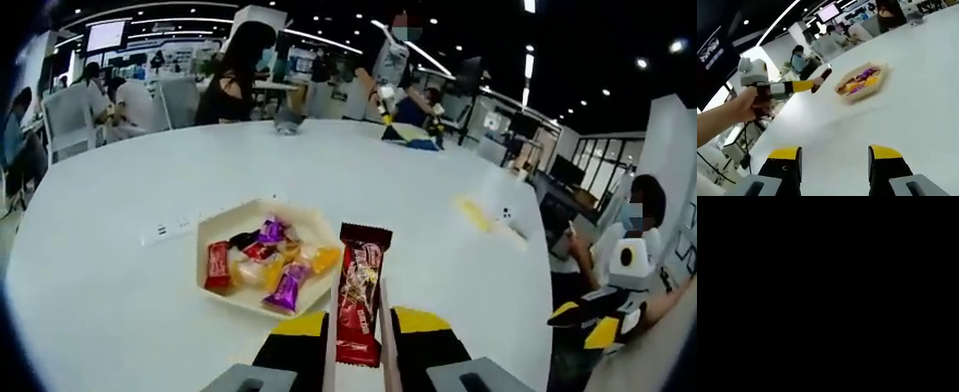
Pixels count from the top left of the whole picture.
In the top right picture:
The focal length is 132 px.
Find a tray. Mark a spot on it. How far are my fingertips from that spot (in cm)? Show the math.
Where the fingertips would meet: at (846, 139), depth ≈ 12.8 cm
Tray: at (877, 82), depth ≈ 37.3 cm
Forward = object depth - fingertip depth = 37.3 - 12.8 = 24.5 cm
Right of the fingertips ≈ 11.2 cm
Down from the fingertips ≈ -6.5 cm
Straight-line distance = √(forward² + right² + down²) = √(24.5² + 11.2² + (-6.5)²) = 27.7 cm
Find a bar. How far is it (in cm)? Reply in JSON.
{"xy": [824, 76], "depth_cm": 31.1}
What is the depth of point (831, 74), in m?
0.845
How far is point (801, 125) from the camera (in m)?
0.486
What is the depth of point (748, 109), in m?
0.267
